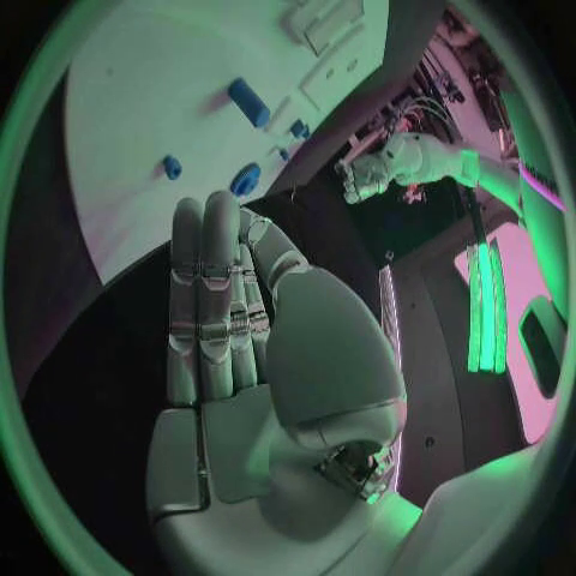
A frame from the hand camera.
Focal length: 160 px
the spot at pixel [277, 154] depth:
10 in.
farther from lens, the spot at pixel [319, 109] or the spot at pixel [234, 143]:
The spot at pixel [319, 109].
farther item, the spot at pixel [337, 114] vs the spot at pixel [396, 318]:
The spot at pixel [396, 318].
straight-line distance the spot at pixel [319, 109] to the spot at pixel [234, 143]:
7 in.
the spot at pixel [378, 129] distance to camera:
45 in.
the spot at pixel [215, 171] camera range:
7 in.
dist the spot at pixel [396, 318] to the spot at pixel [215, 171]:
105 in.
